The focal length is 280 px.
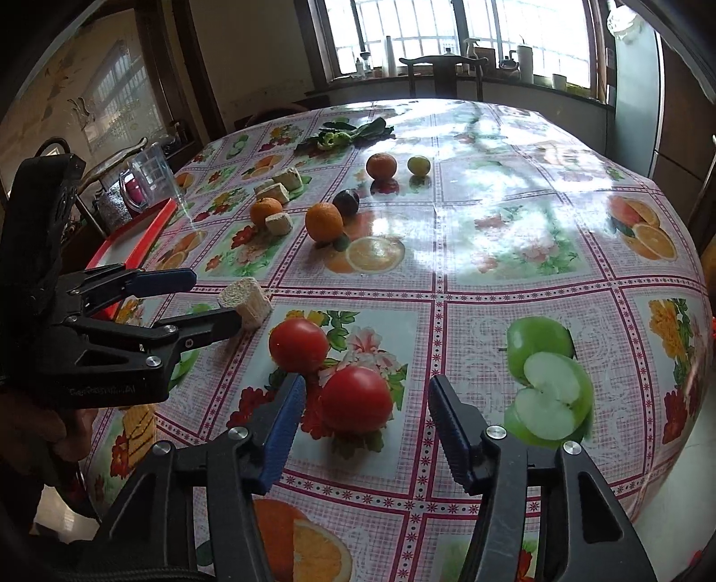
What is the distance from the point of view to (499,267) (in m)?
0.175

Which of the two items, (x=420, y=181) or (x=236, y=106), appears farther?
(x=236, y=106)

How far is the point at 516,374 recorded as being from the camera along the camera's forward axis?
0.125m

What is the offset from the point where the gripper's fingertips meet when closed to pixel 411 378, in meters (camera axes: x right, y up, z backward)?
(0.023, 0.000, -0.010)

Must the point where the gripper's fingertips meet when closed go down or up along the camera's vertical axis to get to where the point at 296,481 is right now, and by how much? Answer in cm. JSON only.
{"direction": "down", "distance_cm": 4.6}

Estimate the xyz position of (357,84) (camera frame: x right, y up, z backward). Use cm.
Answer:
(-4.8, 133.5, -124.7)

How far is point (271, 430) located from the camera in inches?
3.05

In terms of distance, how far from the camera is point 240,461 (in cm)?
6.4

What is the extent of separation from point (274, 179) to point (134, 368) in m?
0.304

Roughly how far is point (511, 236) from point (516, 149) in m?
0.228

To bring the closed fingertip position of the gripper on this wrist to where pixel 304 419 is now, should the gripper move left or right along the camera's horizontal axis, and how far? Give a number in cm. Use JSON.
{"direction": "left", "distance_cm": 3.2}

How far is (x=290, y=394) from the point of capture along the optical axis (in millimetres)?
99

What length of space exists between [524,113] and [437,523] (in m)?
0.666

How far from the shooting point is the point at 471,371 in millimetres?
135

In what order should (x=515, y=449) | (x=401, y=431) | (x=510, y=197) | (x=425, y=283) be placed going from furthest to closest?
(x=510, y=197), (x=425, y=283), (x=401, y=431), (x=515, y=449)

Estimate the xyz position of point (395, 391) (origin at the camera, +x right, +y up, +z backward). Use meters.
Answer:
(0.015, -0.043, -0.136)

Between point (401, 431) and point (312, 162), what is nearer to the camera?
point (401, 431)

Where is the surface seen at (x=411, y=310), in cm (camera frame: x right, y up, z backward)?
(2.8, -0.1, -16.9)

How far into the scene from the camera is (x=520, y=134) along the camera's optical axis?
33.3 cm

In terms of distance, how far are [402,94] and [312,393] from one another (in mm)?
1667

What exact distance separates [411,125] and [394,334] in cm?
42.7

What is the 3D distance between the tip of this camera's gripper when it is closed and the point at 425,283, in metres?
0.084

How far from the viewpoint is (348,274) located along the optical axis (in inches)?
7.88

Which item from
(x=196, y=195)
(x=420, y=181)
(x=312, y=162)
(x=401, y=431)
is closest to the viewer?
(x=401, y=431)

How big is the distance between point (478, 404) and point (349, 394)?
0.211ft

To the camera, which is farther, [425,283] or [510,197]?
[510,197]

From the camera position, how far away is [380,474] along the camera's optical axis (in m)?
0.109
